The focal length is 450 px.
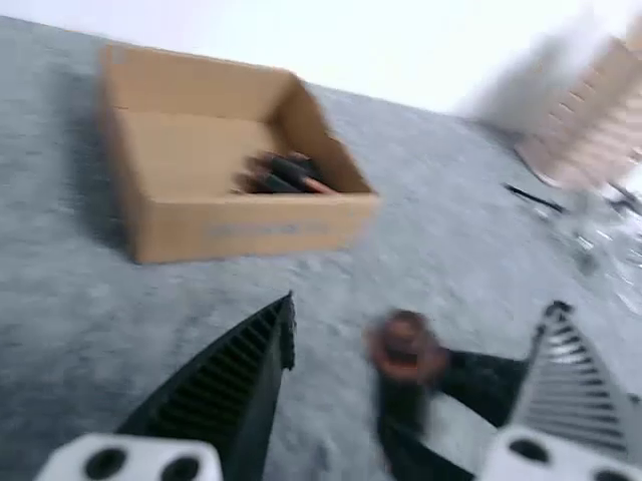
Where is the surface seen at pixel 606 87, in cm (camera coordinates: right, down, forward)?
(31.5, -17.0, 50.1)

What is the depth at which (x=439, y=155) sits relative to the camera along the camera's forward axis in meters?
0.495

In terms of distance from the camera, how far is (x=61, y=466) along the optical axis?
0.069 m

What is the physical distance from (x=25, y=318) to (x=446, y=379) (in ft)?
0.630

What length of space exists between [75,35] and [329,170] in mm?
245

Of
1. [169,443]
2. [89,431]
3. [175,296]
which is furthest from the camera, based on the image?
[175,296]

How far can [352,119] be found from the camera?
1.541 feet

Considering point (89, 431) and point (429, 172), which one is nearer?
point (89, 431)

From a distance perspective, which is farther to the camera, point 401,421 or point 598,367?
point 401,421

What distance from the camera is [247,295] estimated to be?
0.269 m

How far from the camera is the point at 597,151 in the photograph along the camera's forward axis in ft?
1.772

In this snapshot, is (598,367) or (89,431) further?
(89,431)

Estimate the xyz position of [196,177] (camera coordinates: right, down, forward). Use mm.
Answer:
(-89, -45, 319)

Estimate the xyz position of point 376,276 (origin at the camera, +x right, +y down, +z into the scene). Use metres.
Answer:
(0.040, 0.025, 0.325)

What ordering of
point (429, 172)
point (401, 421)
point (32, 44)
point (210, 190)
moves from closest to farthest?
point (401, 421)
point (210, 190)
point (32, 44)
point (429, 172)

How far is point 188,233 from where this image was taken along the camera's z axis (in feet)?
0.815

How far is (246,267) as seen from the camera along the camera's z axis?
0.930 feet

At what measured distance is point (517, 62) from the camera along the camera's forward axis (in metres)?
0.547

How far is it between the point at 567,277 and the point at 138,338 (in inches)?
14.97

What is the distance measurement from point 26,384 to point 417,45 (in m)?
0.463

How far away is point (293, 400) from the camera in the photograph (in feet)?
0.775

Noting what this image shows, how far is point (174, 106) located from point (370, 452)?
0.281m

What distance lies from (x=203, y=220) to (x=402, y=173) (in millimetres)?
245
